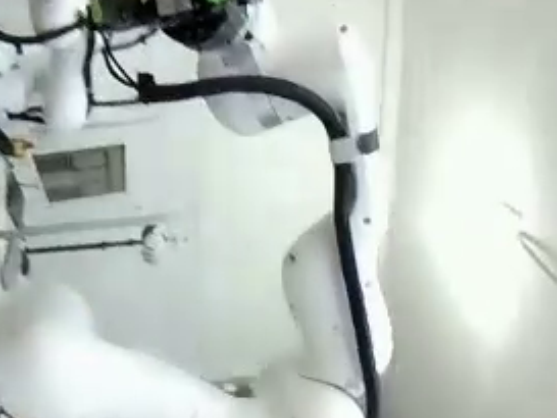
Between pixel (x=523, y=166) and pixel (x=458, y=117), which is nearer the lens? pixel (x=523, y=166)
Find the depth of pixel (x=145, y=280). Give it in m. 3.80 metres
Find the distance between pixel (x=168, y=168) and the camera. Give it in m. 3.61 metres
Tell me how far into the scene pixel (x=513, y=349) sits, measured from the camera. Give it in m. 2.80 metres
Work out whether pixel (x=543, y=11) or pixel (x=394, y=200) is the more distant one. pixel (x=394, y=200)
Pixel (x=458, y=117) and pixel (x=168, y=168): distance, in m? 1.41 metres
